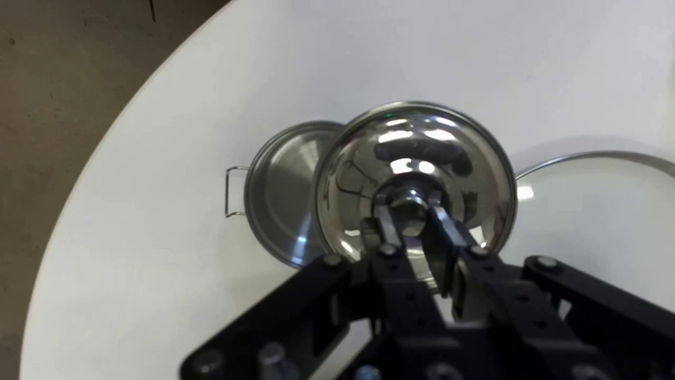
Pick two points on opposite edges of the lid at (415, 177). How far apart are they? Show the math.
Physical size ~ 9.3 cm
Opposite edges: (314, 184), (512, 172)
Apparent size = sqrt((512 - 314)**2 + (184 - 172)**2) = 198 px
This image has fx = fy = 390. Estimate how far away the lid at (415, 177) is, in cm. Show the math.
Depth = focal length * physical size / apparent size = 390 * 9.3 / 198 = 18.3 cm
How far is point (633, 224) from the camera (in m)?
0.279
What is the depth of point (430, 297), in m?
0.099
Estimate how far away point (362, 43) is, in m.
0.266
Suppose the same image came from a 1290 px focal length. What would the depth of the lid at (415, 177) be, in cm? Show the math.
Depth = focal length * physical size / apparent size = 1290 * 9.3 / 198 = 60.6 cm
